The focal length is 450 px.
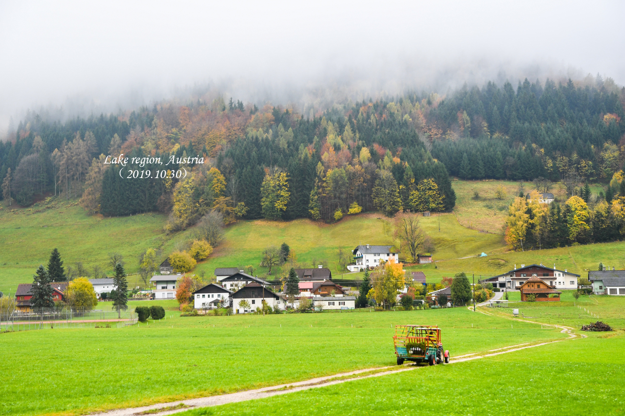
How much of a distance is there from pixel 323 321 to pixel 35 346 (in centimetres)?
3436

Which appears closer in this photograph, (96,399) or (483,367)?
(96,399)

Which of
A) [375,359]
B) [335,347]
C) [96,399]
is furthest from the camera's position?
[335,347]

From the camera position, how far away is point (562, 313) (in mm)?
60625

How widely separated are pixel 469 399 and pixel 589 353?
49.4ft

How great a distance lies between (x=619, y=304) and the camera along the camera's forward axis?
216 feet

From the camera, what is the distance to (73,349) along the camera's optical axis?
2905 centimetres

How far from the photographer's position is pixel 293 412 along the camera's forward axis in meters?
12.7

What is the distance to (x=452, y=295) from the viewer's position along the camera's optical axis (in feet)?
252

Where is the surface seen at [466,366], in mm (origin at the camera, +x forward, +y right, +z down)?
(20797, 7171, 7384)

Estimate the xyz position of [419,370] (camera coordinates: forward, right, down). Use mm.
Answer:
(19734, 4711, 7172)

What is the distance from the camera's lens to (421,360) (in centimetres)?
2159

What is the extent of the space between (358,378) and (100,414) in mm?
9609

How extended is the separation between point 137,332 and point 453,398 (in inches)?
1528

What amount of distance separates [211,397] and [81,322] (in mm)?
53257

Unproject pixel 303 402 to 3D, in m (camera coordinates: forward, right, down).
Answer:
(14.08, -0.27, 6.11)

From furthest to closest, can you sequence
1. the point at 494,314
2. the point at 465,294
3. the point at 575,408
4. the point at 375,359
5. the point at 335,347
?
the point at 465,294 > the point at 494,314 > the point at 335,347 > the point at 375,359 > the point at 575,408

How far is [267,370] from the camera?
20.8 m

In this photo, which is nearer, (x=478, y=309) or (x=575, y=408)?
(x=575, y=408)

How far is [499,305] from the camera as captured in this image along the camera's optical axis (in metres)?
72.4

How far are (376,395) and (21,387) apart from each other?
13485mm

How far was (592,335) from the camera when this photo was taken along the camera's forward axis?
1576 inches
